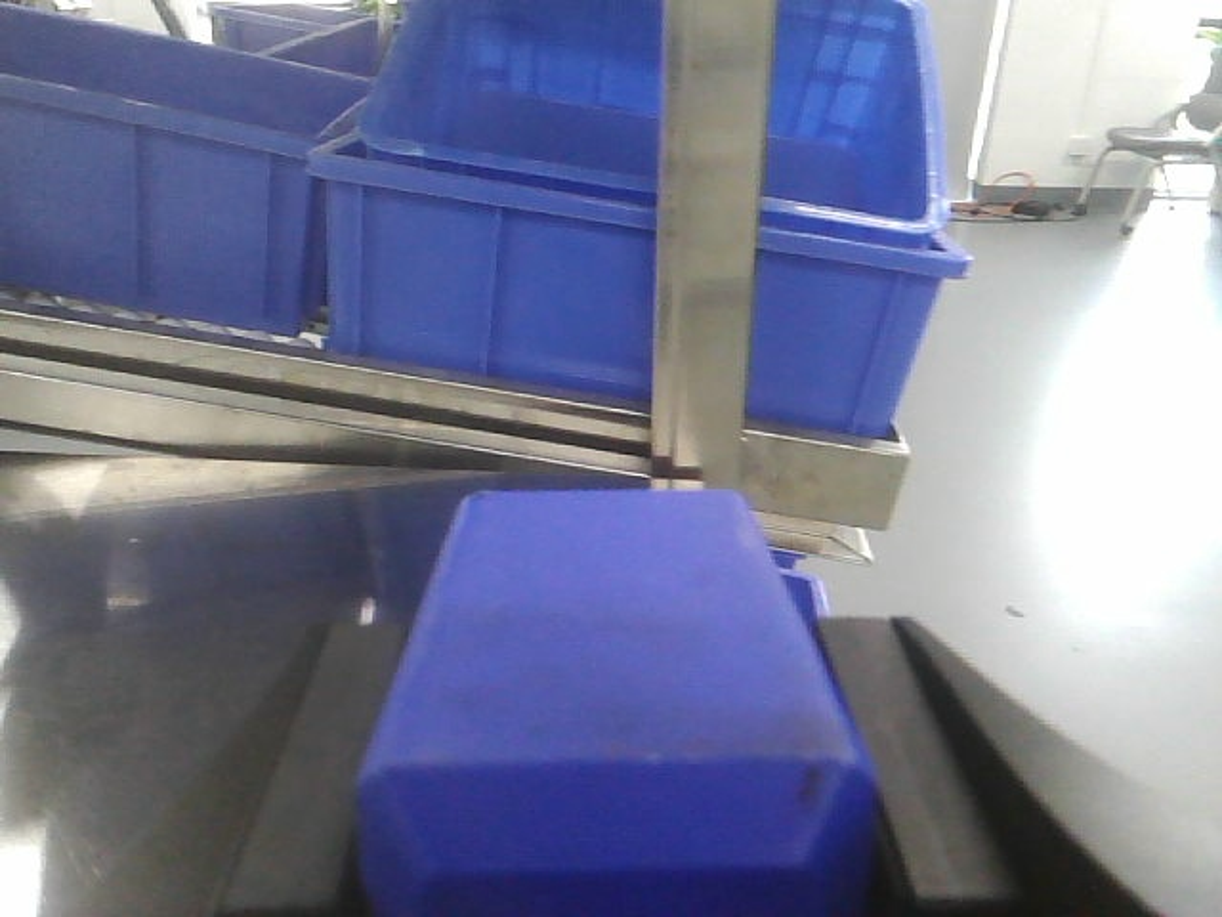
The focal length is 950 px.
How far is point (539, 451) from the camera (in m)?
0.70
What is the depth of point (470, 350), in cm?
73.0
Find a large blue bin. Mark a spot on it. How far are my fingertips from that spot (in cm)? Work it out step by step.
Where the fingertips would meet: at (612, 663), depth ≈ 12.0 cm
Large blue bin: at (613, 736), depth ≈ 8.7 cm
Forward = object depth - fingertip depth = 8.7 - 12.0 = -3.3 cm
Right of the fingertips ≈ 0.0 cm
Down from the fingertips ≈ -0.2 cm
Distance = sqrt(forward^2 + right^2 + down^2) = sqrt((-3.3)^2 + 0.0^2 + (-0.2)^2) = 3.3 cm
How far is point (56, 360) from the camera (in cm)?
71.0
